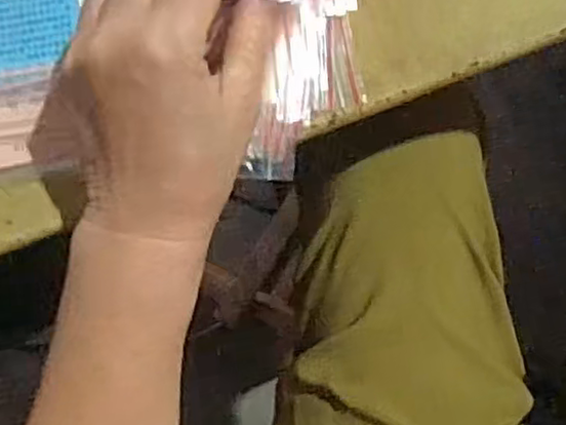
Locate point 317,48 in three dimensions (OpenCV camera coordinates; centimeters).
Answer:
(1.8, -8.2, 33.4)

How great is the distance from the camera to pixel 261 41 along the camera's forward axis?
315 millimetres

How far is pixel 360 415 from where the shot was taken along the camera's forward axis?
0.41m

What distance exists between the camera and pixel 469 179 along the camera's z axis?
0.42 metres

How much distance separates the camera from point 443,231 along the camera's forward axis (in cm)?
40.4

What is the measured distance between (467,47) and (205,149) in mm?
139

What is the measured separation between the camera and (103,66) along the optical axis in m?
0.28

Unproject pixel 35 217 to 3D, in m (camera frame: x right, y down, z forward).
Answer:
(-0.115, 0.001, 0.365)

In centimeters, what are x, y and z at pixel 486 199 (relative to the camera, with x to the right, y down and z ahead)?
(13.9, -0.8, 44.0)

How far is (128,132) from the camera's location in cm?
29.1

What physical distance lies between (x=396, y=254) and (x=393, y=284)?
1.8cm

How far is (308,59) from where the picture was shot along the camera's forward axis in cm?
33.4

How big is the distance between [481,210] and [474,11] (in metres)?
0.15

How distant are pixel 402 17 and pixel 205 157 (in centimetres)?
12.6

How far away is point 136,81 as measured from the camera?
0.926ft

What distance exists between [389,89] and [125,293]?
0.15 m

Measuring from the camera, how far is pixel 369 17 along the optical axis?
0.34 metres
